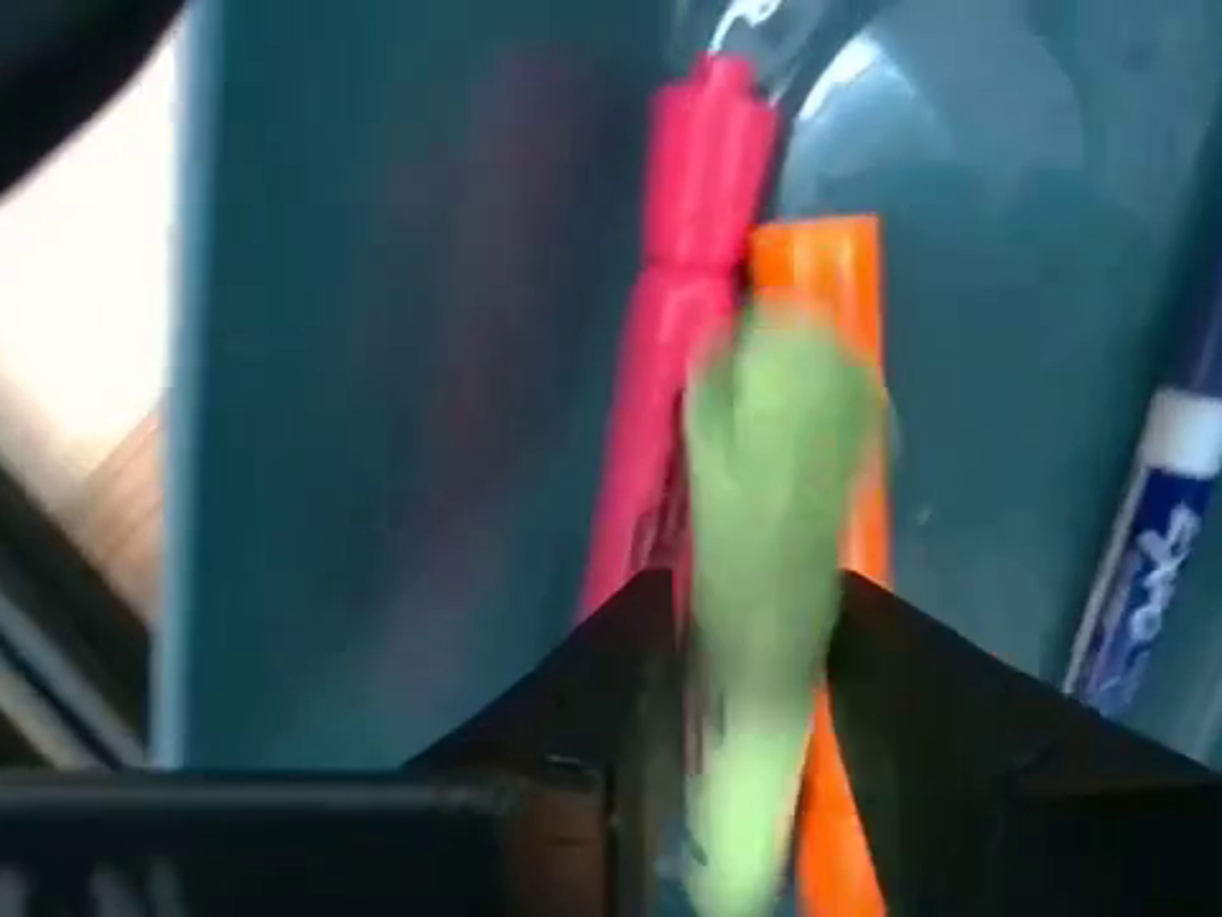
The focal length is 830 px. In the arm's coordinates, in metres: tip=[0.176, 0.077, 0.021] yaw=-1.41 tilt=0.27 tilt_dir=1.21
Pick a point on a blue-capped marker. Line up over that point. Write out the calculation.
Blue-capped marker: pixel (1207, 383)
Spot straight below the gripper: (753, 610)
Offset right in the image ~ 0.060 m
Offset up in the image ~ 0.028 m
Image right, in the arm's axes = (cos(yaw), sin(yaw)) = (cos(-1.41), sin(-1.41)) = (0.160, -0.987)
Image up, in the arm's axes = (-sin(yaw), cos(yaw)) = (0.987, 0.160)
Move = offset right * image right + offset up * image up = 0.060 * (0.160, -0.987) + 0.028 * (0.987, 0.160) = (0.037, -0.055) m
New position = tip + move = (0.176, 0.077) + (0.037, -0.055) = (0.213, 0.022) m
Distance to move = sqrt(0.037**2 + (-0.055)**2) = 0.066 m
Lined up already (within 0.02 m)? 0.066 >= 0.02, so no
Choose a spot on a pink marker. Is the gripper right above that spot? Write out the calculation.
Pink marker: pixel (686, 334)
Spot straight below the gripper: (753, 610)
Offset right in the image ~ -0.013 m
Offset up in the image ~ 0.034 m
Image right, in the arm's axes = (cos(yaw), sin(yaw)) = (cos(-1.41), sin(-1.41)) = (0.160, -0.987)
Image up, in the arm's axes = (-sin(yaw), cos(yaw)) = (0.987, 0.160)
Move = offset right * image right + offset up * image up = -0.013 * (0.160, -0.987) + 0.034 * (0.987, 0.160) = (0.031, 0.018) m
New position = tip + move = (0.176, 0.077) + (0.031, 0.018) = (0.207, 0.095) m
Distance to move = sqrt(0.031**2 + 0.018**2) = 0.036 m
Lined up (within 0.02 m)? 0.036 >= 0.02, so no
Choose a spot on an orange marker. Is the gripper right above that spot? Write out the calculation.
Orange marker: pixel (838, 284)
Spot straight below the gripper: (753, 610)
Offset right in the image ~ 0.009 m
Offset up in the image ~ 0.042 m
Image right, in the arm's axes = (cos(yaw), sin(yaw)) = (cos(-1.41), sin(-1.41)) = (0.160, -0.987)
Image up, in the arm's axes = (-sin(yaw), cos(yaw)) = (0.987, 0.160)
Move = offset right * image right + offset up * image up = 0.009 * (0.160, -0.987) + 0.042 * (0.987, 0.160) = (0.043, -0.002) m
New position = tip + move = (0.176, 0.077) + (0.043, -0.002) = (0.219, 0.075) m
Distance to move = sqrt(0.043**2 + (-0.002)**2) = 0.043 m
Lined up (within 0.02 m)? 0.043 >= 0.02, so no
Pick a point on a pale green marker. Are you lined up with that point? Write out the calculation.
Pale green marker: pixel (762, 485)
Spot straight below the gripper: (753, 610)
Offset right in the image ~ 0.002 m
Offset up in the image ~ 0.019 m
Image right, in the arm's axes = (cos(yaw), sin(yaw)) = (cos(-1.41), sin(-1.41)) = (0.160, -0.987)
Image up, in the arm's axes = (-sin(yaw), cos(yaw)) = (0.987, 0.160)
Move = offset right * image right + offset up * image up = 0.002 * (0.160, -0.987) + 0.019 * (0.987, 0.160) = (0.019, 0.001) m
New position = tip + move = (0.176, 0.077) + (0.019, 0.001) = (0.195, 0.078) m
Distance to move = sqrt(0.019**2 + 0.001**2) = 0.019 m
Lined up (within 0.02 m)? 0.019 < 0.02, so yes
